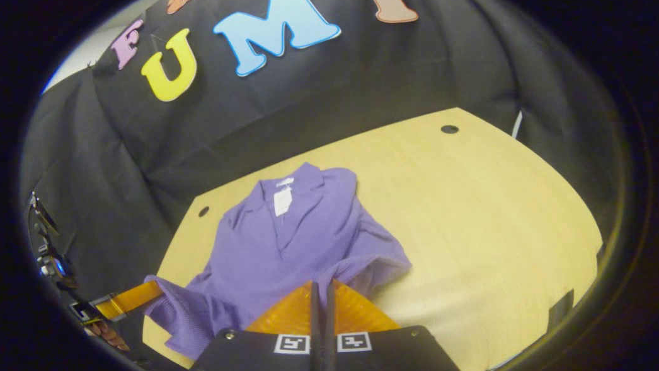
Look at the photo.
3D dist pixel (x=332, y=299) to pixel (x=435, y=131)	0.573m.
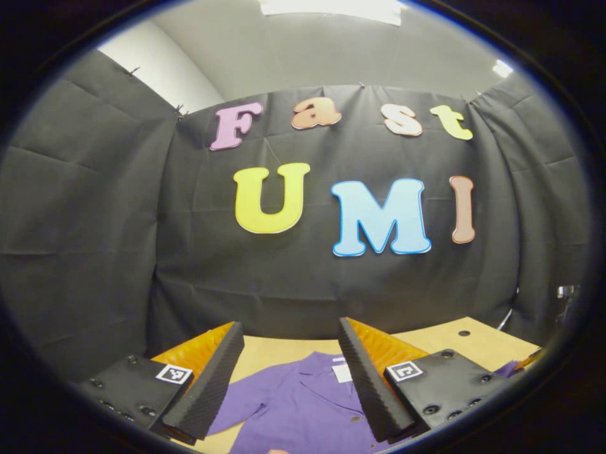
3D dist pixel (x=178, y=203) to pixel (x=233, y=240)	0.457m.
